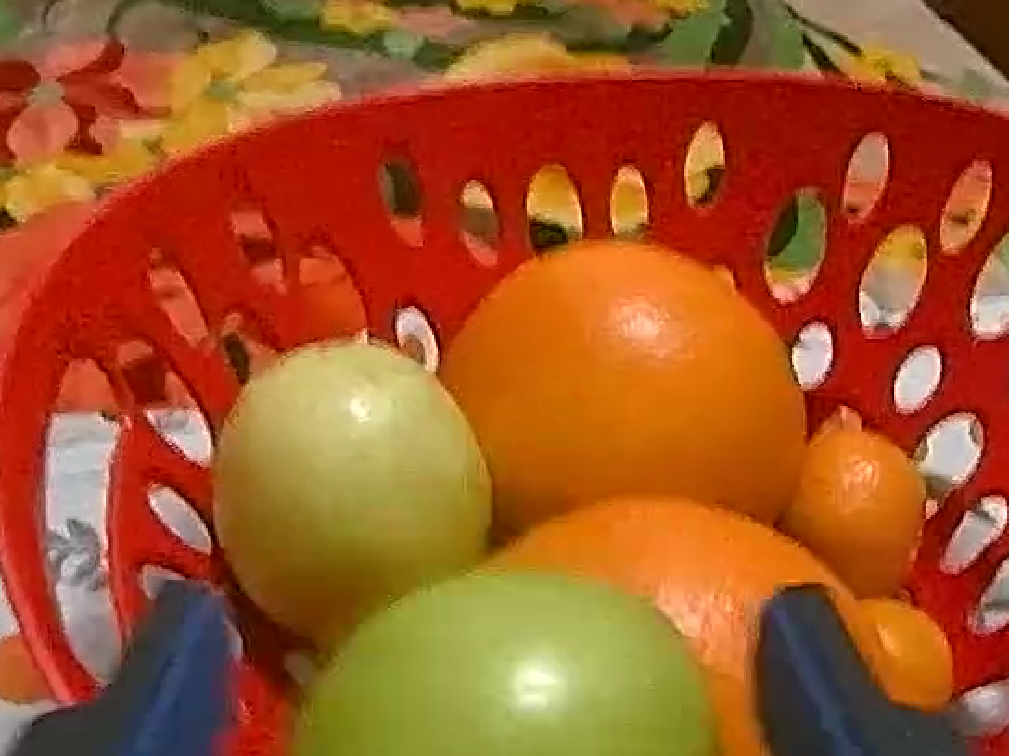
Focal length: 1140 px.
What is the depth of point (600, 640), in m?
0.12
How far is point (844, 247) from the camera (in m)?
0.28
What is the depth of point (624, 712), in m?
0.12
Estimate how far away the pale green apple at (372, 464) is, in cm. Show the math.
Actual span ≈ 4.9 cm
Endpoints: (224, 558), (461, 409)
Span in pixels = √((461 - 224)² + (558 - 409)²) = 280 px
Distance from the camera = focal length × actual span / span in pixels = 1140 × 4.9 / 280 = 19.9 cm
